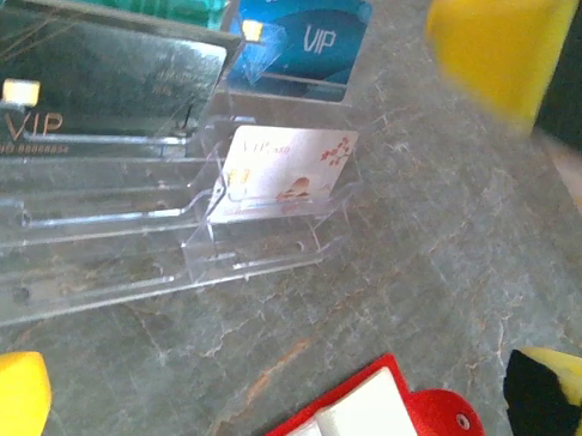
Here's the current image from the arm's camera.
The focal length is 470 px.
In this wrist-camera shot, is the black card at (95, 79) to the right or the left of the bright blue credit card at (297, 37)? Left
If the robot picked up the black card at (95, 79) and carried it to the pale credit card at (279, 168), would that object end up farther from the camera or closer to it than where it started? Farther
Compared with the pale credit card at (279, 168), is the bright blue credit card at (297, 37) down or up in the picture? Up
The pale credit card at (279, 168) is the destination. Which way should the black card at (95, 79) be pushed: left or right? Right
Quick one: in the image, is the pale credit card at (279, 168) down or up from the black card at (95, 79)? Down
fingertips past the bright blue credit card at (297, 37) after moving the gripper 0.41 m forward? Yes
